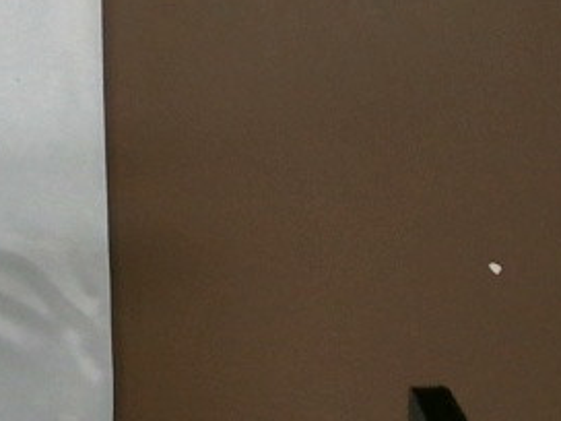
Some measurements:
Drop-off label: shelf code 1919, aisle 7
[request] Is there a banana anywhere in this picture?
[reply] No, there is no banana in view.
[request] Distance of the surface at (215,34) from the lens? (in m) Digits only.
[reply] 0.556
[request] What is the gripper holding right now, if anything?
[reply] Nothing that can be seen
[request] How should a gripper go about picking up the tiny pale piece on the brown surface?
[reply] Pinch it slowly and gently with the fingertips, since it is small and could easily slip away.
[request] Estimate how far from the lens the surface at (203,399) is. (in m) Digits only.
[reply] 0.600
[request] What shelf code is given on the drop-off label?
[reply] Shelf code 1919
